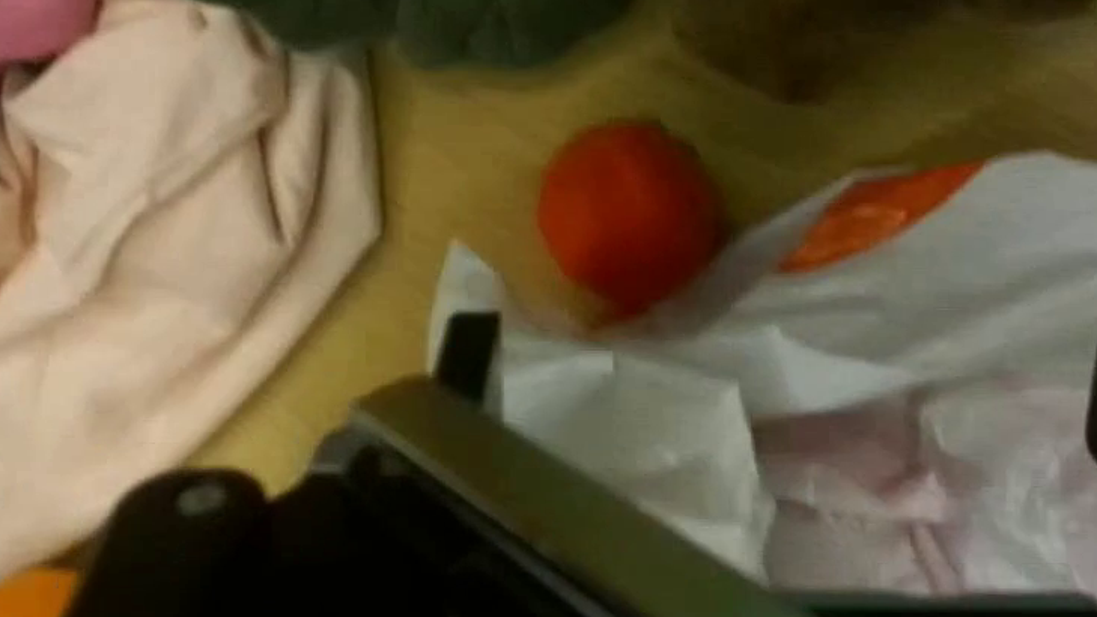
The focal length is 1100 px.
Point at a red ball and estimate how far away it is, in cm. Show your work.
Position in the image: (628, 212)
Opposite edges: (579, 133), (678, 291)
Apparent size = sqrt((678 - 579)^2 + (291 - 133)^2) = 186 px
Actual size: about 4.7 cm
Distance = focal length * actual size / apparent size = 1100 * 4.7 / 186 = 27.8 cm
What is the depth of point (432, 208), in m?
0.318
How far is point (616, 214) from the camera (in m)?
0.270
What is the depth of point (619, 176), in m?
0.270
